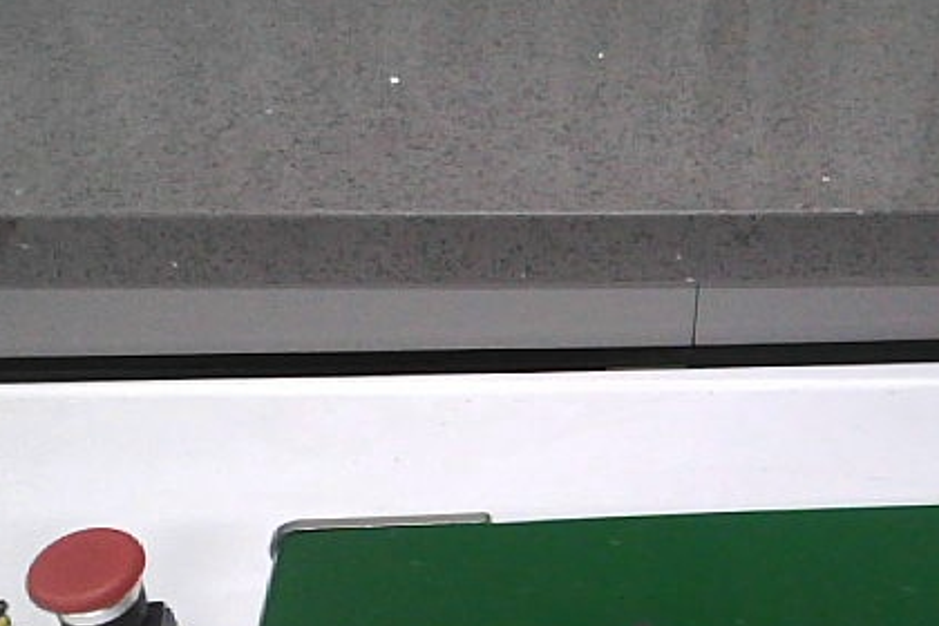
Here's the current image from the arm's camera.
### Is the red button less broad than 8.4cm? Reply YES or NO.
YES

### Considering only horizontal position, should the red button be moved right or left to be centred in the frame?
Right

